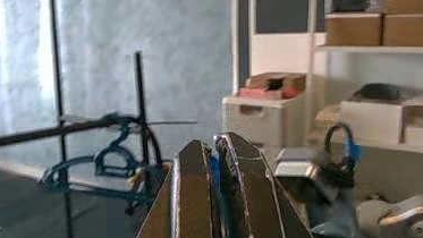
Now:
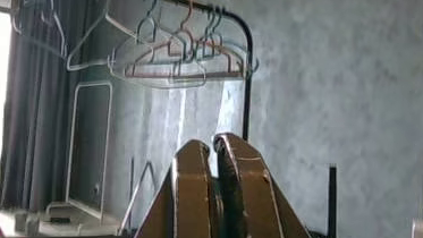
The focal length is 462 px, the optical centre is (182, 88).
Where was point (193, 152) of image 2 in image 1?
on the gripper
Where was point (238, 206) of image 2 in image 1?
on the gripper
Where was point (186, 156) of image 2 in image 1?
on the gripper
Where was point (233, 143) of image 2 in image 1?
on the gripper
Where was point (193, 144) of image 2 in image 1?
on the gripper
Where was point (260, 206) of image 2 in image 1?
on the gripper
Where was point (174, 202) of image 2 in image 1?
on the gripper
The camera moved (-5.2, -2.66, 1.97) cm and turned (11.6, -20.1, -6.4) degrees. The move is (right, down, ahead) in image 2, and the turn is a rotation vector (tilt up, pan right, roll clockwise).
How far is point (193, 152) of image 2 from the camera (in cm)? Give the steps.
Same point in image 1: it moves with the camera, so can't triangulate
Estimated depth ≈ 9.0 cm
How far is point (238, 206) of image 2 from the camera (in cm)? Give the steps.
Same point in image 1: it moves with the camera, so can't triangulate
Estimated depth ≈ 7.7 cm
